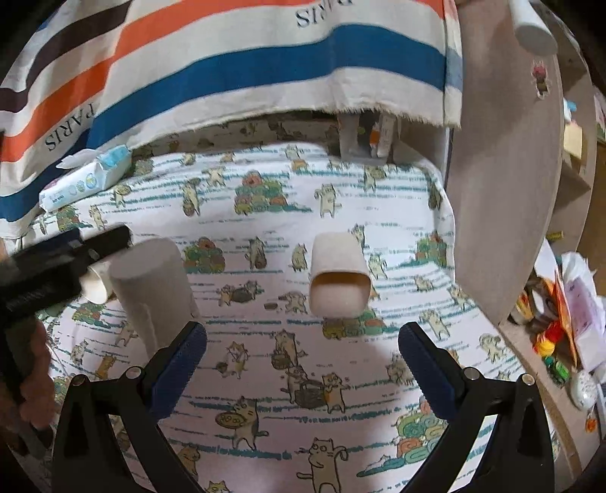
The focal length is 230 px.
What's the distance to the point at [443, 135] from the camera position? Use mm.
I'd say 305 millimeters.
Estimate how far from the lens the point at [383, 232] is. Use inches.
That's 14.3 inches.
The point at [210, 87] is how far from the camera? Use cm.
It's roughly 24.9 centimeters from the lens.
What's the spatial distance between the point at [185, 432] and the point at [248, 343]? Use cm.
Just about 11.8 centimeters.
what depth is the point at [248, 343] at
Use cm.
It's about 23.1 centimeters away.
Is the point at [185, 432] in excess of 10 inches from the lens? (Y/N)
N
